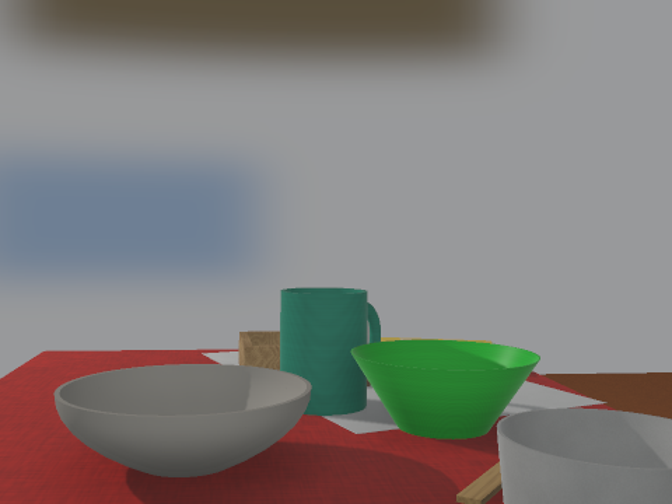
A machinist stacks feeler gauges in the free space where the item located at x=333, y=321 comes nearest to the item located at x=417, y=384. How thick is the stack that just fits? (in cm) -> approx. 0.6 cm
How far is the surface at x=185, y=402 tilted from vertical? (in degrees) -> approx. 46°
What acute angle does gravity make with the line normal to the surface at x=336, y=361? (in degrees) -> approx. 90°
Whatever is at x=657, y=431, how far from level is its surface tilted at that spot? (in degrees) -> approx. 84°
